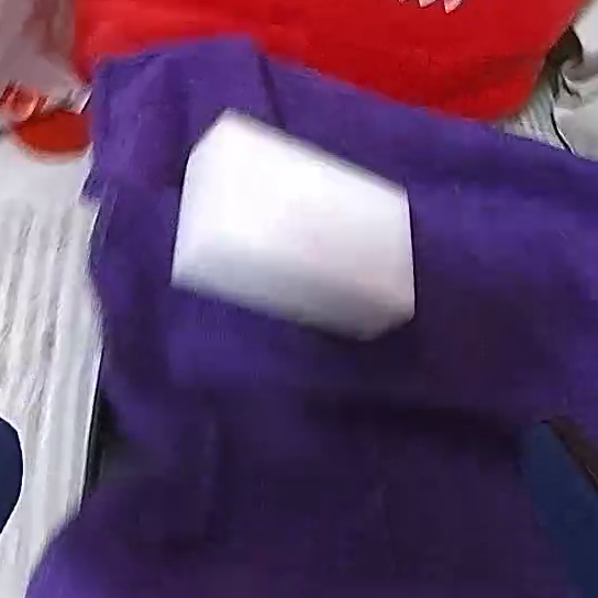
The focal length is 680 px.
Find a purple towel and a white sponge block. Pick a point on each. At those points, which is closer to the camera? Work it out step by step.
Purple towel: pixel (452, 354), depth ~ 25.2 cm
White sponge block: pixel (298, 244), depth ~ 21.6 cm
Depths: 21.6 < 25.2
Closer to the camera: white sponge block
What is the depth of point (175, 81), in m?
0.261
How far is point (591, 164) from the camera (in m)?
0.310
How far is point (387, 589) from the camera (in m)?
0.181
